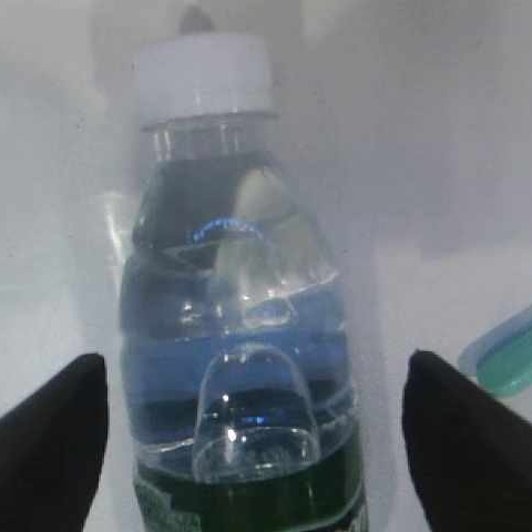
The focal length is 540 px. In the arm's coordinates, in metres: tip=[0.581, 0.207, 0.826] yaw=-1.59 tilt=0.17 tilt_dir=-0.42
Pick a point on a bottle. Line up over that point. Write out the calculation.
Bottle: at (242, 398)
Going straight down, the gripper lands at: (256, 390)
Gap right in the picture ≈ -0.003 m
Gap up in the picture ≈ -0.001 m
Picture right, in the arm's axes = (cos(yaw), sin(yaw)) = (cos(-1.59), sin(-1.59)) = (-0.019, -1.000)
Picture up, in the arm's axes = (-sin(yaw), cos(yaw)) = (1.000, -0.019)
Move = gap right × picture right + gap up × picture up = -0.003 × (-0.019, -1.000) + (-0.001) × (1.000, -0.019) = (-0.001, 0.003) m
Target = tip + move = (0.581, 0.207) + (-0.001, 0.003) = (0.580, 0.210) m
Distance to move = √((-0.001)² + 0.003²) = 0.003 m
Already lined up (within 0.02 m)? 0.003 < 0.02, so yes
